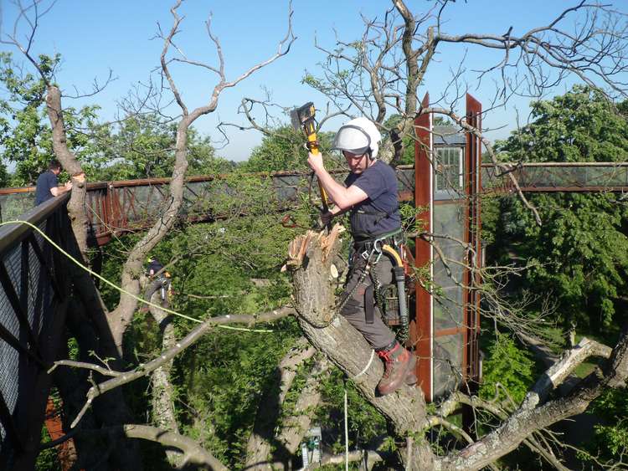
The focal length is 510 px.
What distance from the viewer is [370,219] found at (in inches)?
148

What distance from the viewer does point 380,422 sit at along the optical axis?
878 cm

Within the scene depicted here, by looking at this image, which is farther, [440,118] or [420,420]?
[440,118]

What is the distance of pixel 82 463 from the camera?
5.96 metres

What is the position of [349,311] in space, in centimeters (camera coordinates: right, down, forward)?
(27, 58, 388)

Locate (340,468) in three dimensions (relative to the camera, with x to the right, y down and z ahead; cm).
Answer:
(42, 376, 813)

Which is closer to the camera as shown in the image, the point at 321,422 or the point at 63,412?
the point at 63,412

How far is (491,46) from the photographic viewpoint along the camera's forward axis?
5.82 meters

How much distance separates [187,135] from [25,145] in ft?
55.1

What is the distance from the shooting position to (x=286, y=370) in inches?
268

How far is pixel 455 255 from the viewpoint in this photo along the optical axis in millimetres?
13172

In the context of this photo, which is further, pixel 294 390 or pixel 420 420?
pixel 294 390

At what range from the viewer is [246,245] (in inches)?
389

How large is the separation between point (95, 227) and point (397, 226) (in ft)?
31.0

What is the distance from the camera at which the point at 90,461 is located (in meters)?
6.63

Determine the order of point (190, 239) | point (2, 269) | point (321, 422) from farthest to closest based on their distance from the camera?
point (190, 239), point (321, 422), point (2, 269)

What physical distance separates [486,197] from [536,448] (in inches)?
183

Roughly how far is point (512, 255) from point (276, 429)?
80.5 ft

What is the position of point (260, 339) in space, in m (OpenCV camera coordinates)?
(-1.20, 2.35, 11.45)

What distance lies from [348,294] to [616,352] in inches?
107

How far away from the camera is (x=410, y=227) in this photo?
899 cm

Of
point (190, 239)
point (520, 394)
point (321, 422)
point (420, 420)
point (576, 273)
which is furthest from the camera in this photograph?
point (576, 273)

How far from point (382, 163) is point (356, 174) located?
0.28 metres
